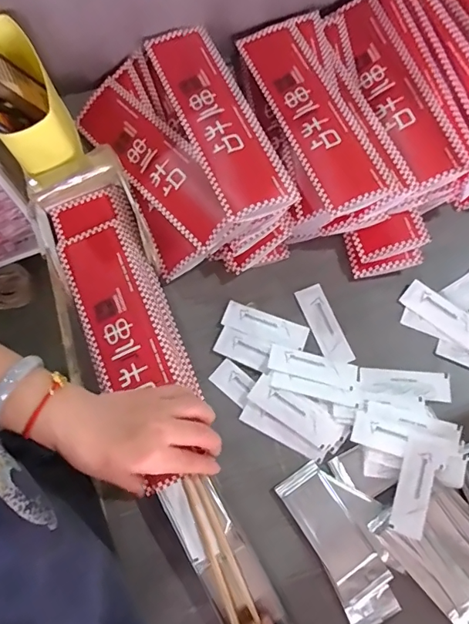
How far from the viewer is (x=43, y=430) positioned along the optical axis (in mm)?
344

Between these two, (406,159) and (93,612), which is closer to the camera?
(93,612)

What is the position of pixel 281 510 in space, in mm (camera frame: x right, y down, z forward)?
(46, 194, 432)

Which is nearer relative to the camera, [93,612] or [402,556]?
[93,612]

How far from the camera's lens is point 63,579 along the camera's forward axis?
0.263 meters

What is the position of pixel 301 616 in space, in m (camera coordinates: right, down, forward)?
(0.062, 0.280, 0.407)

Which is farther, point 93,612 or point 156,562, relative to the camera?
point 156,562

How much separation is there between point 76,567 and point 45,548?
0.030m

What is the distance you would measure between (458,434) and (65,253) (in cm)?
44.6

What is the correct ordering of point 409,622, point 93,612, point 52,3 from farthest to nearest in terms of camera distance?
point 52,3 > point 409,622 > point 93,612

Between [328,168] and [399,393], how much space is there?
0.806 ft

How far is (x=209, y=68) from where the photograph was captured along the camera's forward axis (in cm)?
50.3

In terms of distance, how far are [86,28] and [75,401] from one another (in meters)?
0.421

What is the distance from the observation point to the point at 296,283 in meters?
0.498

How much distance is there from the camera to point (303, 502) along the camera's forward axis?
0.431 meters

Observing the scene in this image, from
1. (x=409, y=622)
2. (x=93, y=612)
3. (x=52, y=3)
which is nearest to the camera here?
(x=93, y=612)

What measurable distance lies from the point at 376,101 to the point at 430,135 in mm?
78

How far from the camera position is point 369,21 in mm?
526

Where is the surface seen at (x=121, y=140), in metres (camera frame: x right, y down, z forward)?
(-0.132, -0.201, 0.519)

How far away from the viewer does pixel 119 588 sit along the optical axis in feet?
1.025

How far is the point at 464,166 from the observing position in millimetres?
438

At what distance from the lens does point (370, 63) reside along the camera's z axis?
0.511 m

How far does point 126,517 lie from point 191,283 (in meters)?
0.250
